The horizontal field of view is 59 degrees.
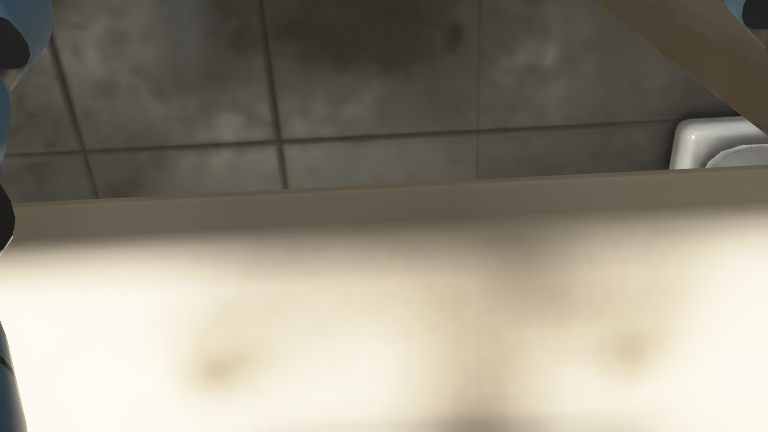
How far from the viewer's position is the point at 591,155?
1.048 meters

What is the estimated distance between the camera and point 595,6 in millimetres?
938

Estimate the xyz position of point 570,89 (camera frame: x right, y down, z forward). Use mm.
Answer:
(273, -185, 996)

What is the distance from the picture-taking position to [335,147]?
1037 millimetres

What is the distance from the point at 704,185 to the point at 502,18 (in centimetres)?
78.8

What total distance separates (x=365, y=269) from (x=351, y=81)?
2.706 feet

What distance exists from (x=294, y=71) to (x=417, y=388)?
824 mm

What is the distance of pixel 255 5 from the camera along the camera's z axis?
36.71 inches

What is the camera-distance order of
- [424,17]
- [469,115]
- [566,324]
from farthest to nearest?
[469,115] → [424,17] → [566,324]

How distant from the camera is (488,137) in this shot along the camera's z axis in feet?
3.384

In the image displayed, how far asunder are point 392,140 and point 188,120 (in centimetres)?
30.6

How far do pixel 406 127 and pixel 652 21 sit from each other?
0.499 meters

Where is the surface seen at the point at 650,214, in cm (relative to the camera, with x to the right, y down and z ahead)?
(7.6, 0.0, 19.4)

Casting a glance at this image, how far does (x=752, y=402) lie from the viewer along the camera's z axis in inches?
8.40

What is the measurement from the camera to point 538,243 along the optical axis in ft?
0.624

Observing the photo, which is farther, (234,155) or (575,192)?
(234,155)

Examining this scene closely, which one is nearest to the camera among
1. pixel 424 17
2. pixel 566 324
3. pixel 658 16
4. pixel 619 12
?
pixel 566 324

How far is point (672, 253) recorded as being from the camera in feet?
0.618

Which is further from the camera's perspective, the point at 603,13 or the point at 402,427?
the point at 603,13

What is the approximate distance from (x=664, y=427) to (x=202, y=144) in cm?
90.9

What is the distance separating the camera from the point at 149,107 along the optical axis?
1002 mm

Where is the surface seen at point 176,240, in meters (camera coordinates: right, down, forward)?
(-0.060, 0.007, 0.195)

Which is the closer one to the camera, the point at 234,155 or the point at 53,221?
the point at 53,221
